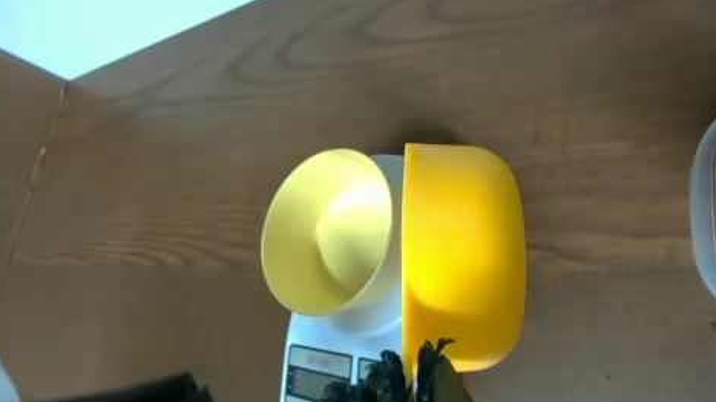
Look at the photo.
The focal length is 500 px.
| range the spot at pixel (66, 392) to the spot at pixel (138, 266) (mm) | 192 |
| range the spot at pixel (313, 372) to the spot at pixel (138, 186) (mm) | 427 |
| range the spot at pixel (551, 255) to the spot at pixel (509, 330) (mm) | 239 |
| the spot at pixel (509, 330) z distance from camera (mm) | 108 |
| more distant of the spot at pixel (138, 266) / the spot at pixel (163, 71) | spot at pixel (163, 71) |
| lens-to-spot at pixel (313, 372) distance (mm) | 395 |
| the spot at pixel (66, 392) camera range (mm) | 652 |
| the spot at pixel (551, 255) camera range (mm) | 327 |
